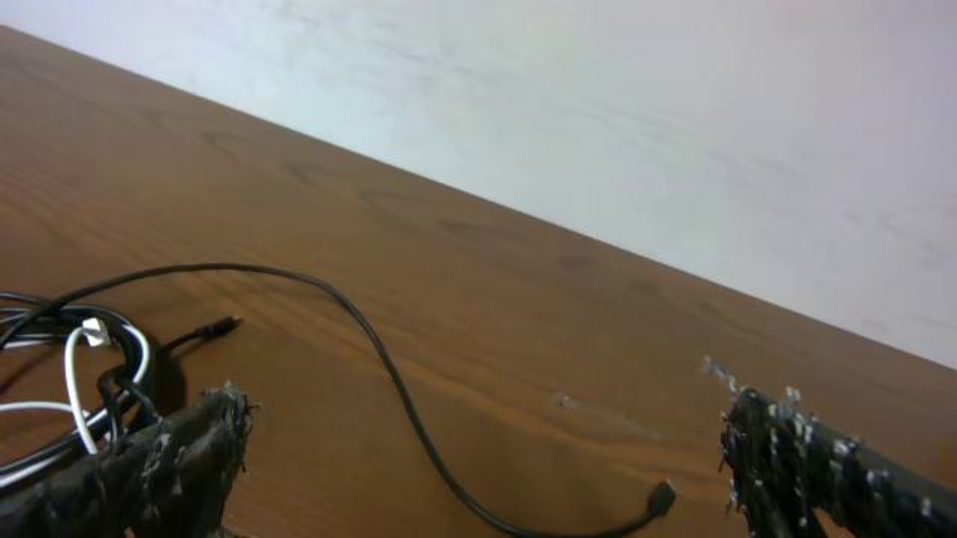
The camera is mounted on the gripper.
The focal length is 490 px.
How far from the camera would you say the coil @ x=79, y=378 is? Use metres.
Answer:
The coil @ x=79, y=378 lies at roughly 0.268 m from the camera.
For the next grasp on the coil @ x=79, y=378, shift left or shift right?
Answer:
To bring the tool in line with the coil @ x=79, y=378, nudge it left.
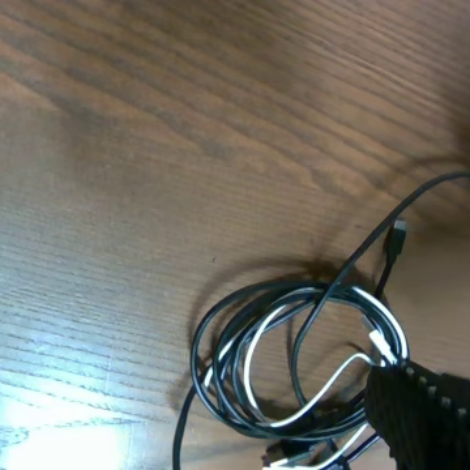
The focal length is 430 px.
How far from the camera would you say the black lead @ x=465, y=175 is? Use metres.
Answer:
The black lead @ x=465, y=175 lies at roughly 0.320 m from the camera.
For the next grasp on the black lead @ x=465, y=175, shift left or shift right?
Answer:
To bring the tool in line with the black lead @ x=465, y=175, nudge it right.
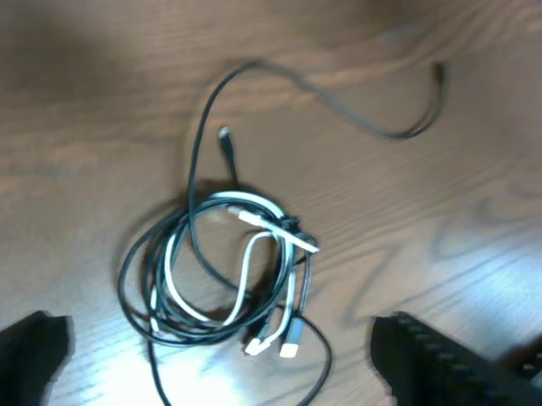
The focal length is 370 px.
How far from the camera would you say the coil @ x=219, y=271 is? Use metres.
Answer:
The coil @ x=219, y=271 lies at roughly 0.329 m from the camera.
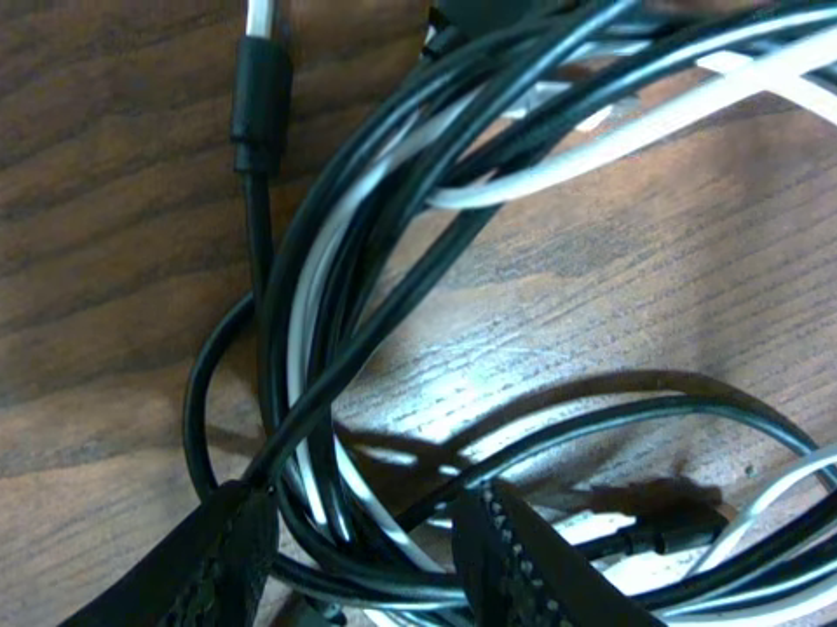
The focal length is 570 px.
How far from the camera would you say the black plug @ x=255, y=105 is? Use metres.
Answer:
The black plug @ x=255, y=105 lies at roughly 0.101 m from the camera.
